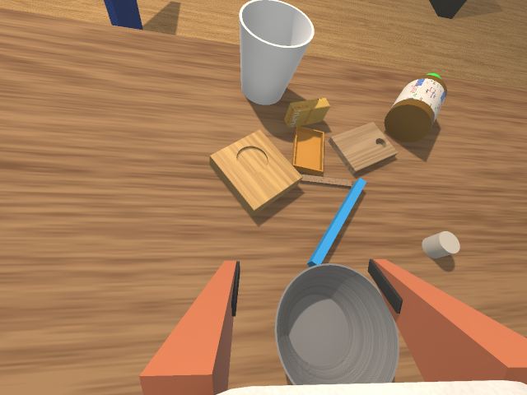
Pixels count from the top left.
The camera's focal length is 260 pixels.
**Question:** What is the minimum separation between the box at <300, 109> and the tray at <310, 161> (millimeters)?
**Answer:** 4

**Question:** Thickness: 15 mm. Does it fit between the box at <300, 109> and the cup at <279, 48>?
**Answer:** Yes

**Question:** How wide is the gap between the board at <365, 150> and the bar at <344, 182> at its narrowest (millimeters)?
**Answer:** 13

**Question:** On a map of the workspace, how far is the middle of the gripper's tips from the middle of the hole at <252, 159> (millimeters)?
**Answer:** 144

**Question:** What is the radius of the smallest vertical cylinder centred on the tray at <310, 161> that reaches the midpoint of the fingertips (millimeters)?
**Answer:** 191

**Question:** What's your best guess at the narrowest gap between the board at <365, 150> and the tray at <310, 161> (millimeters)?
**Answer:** 10

